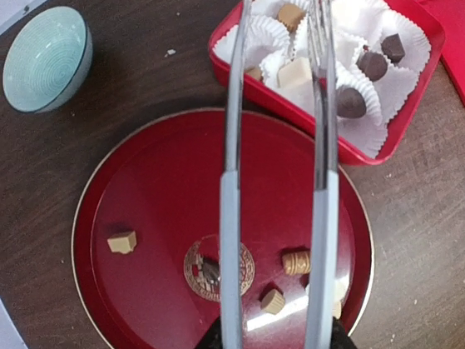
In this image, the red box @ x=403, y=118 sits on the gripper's right.
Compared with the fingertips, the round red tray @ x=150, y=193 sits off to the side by 12.2 cm left.
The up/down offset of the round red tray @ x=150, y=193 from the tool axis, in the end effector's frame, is 2.6 cm down.
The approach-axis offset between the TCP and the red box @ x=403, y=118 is 17.9 cm.
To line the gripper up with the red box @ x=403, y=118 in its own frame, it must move 4.5 cm up.
